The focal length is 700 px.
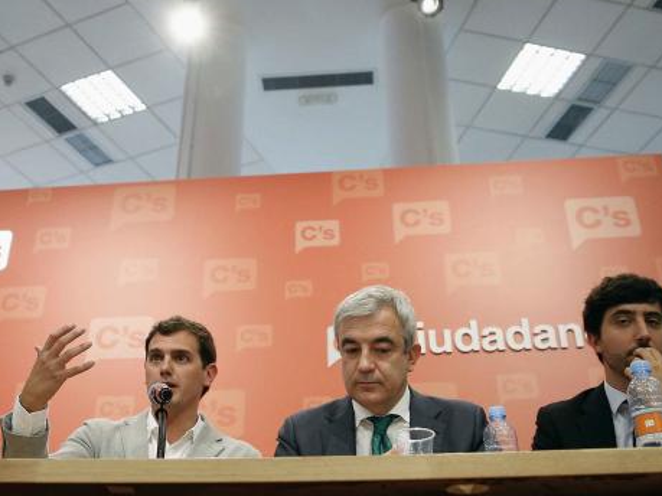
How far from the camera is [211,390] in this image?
3.35m

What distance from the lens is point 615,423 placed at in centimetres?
211

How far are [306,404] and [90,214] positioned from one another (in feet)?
5.38

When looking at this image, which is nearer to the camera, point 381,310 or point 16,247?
point 381,310

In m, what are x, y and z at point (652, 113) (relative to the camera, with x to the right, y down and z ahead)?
(2.76, -1.16, 6.14)

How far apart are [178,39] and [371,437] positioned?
4.33 m

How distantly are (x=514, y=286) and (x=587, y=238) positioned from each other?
0.47 m

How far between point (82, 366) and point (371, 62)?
488cm

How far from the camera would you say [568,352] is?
11.0 ft

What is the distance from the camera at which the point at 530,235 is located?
3661 millimetres

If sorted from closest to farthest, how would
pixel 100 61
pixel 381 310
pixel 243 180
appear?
pixel 381 310 < pixel 243 180 < pixel 100 61

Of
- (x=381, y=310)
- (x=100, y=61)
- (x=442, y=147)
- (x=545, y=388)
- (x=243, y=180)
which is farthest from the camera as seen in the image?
(x=100, y=61)

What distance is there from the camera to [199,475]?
2.97ft

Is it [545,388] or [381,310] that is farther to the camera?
[545,388]

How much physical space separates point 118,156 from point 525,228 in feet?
13.6

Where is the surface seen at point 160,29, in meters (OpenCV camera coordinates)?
(-1.32, -1.69, 5.35)

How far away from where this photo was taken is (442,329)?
345 centimetres

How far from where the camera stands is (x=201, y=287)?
3.62m

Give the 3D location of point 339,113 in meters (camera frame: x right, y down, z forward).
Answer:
(0.08, -1.22, 6.32)

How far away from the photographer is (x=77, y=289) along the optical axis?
12.0 feet

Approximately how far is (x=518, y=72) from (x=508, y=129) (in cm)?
69

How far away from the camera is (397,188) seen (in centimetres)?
381

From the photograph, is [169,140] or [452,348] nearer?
[452,348]
